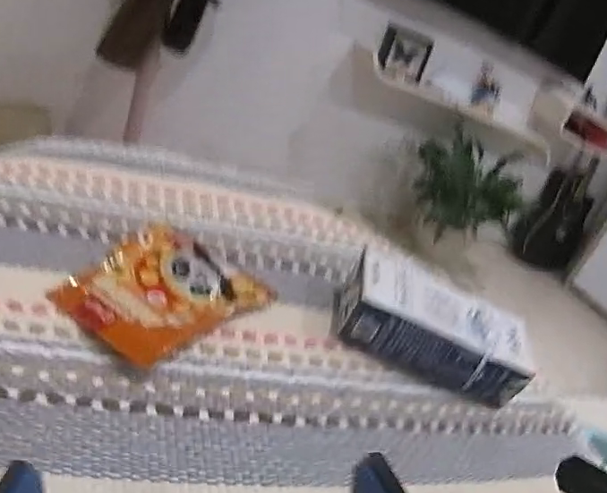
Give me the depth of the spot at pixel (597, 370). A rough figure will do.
206 centimeters
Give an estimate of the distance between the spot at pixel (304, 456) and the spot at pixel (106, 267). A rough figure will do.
15 centimeters
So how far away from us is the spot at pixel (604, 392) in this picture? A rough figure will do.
195 centimeters
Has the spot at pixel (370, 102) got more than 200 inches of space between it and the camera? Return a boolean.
false
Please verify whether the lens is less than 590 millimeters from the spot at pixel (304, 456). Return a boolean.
true
